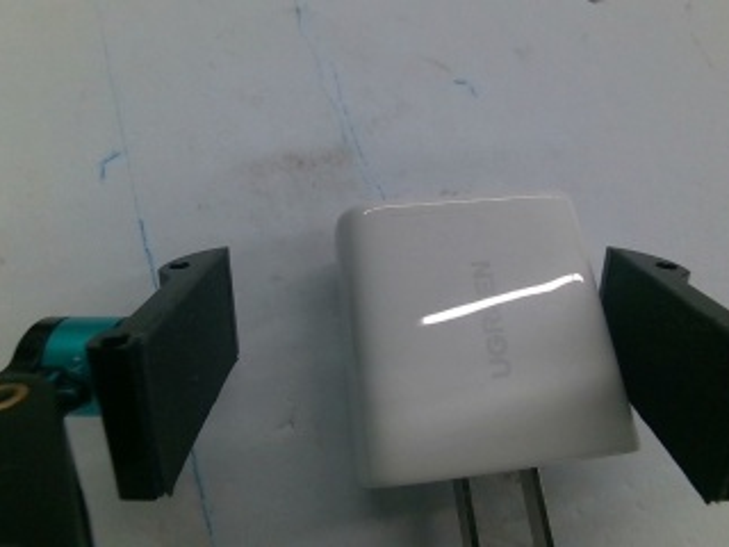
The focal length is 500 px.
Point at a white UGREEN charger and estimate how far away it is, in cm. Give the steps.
Location: (486, 393)
Opposite edges: (468, 200), (498, 470)
Size in pixels = sqrt((498 - 468)^2 + (470 - 200)^2) = 272 px
Actual size ≈ 4.6 cm
Depth = focal length * actual size / size in pixels = 500 * 4.6 / 272 = 8.5 cm
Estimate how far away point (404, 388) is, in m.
0.078
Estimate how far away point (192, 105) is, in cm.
12.7
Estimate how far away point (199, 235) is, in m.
0.114
